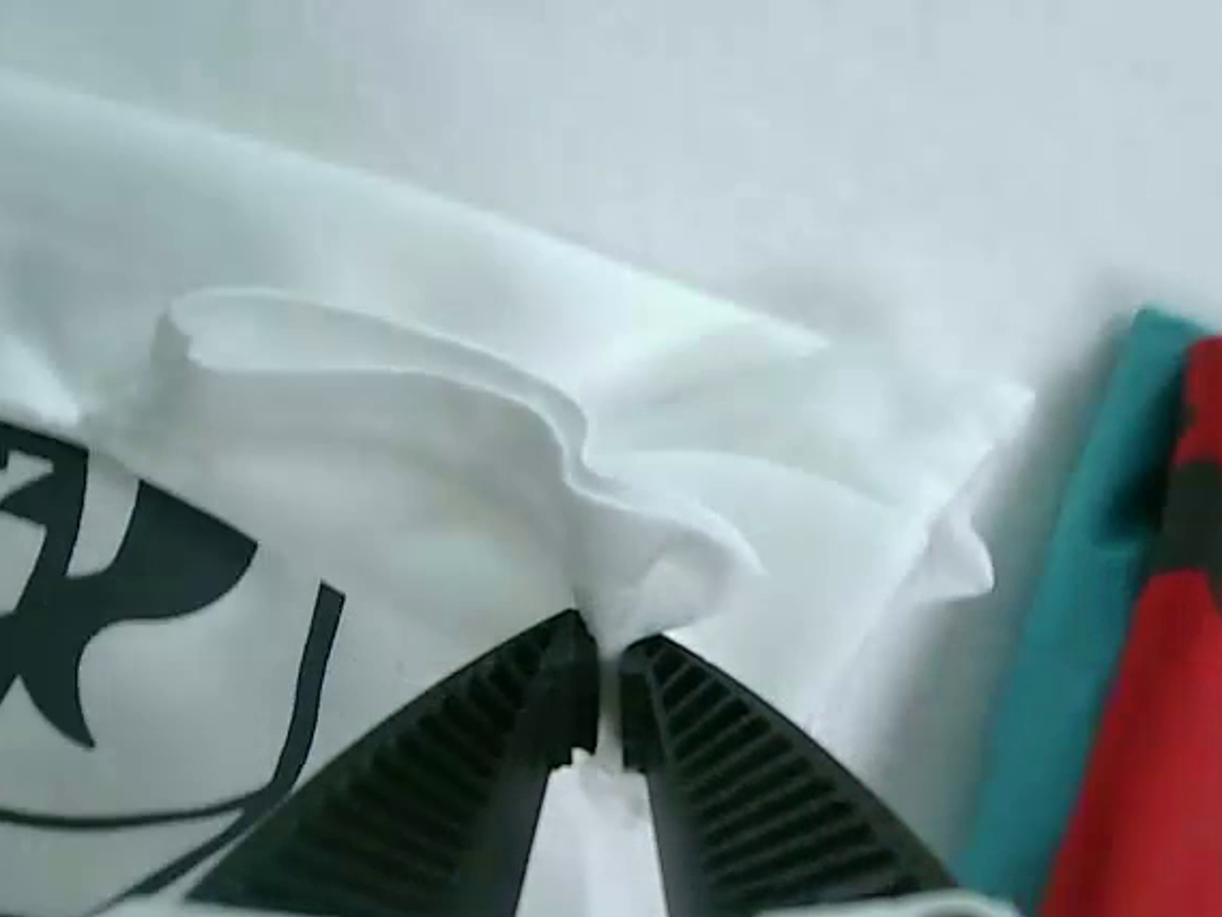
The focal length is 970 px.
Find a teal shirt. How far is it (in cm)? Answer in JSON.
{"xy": [1057, 679], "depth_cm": 16.7}
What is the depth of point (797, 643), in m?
0.17
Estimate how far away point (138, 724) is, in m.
0.17
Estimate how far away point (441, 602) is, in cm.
16.2
